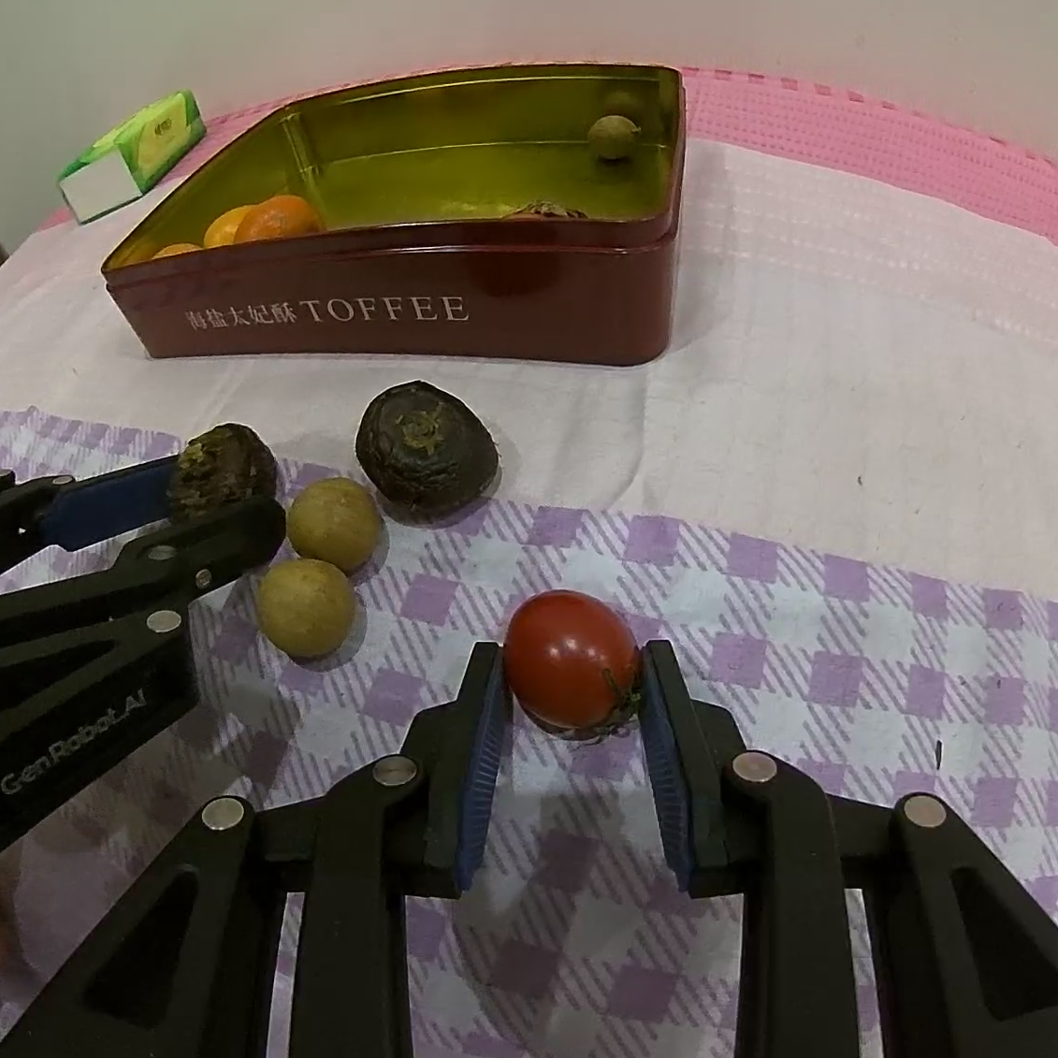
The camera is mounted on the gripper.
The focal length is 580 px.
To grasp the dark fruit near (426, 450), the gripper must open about 3.2cm.
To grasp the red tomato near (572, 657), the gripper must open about 2.7cm.
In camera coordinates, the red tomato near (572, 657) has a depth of 10.7cm.
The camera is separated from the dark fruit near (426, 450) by 14.0cm.
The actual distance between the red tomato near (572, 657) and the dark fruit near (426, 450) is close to 6.5cm.
